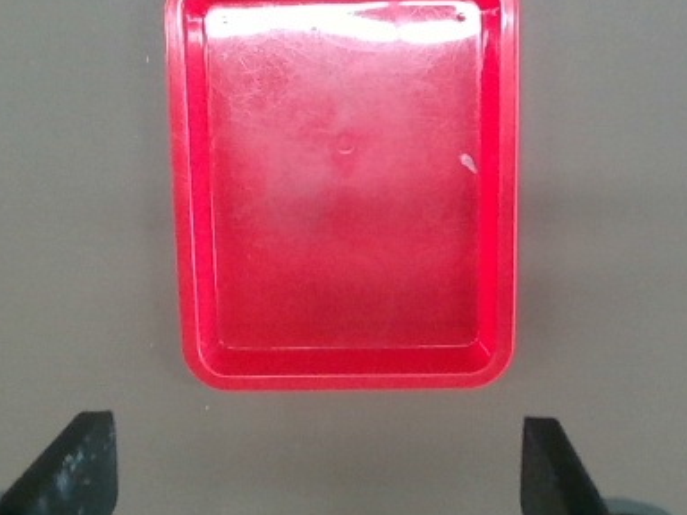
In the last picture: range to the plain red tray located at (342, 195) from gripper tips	40.3 centimeters
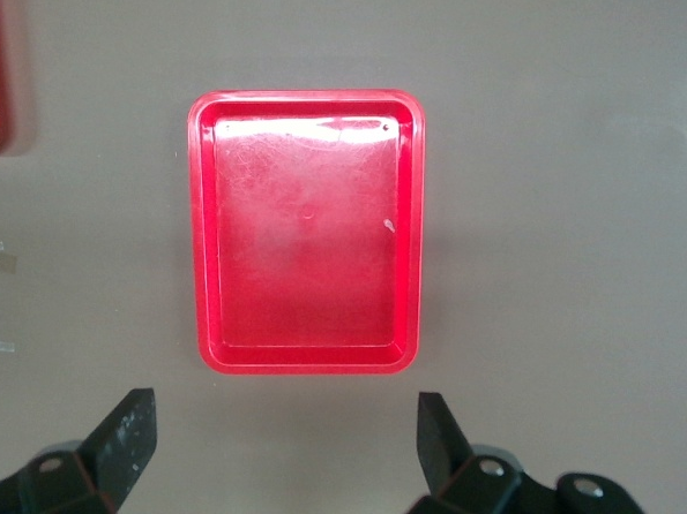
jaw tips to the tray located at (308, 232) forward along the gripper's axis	38.6 centimeters
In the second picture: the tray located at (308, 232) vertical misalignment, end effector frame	up 2.4 centimeters
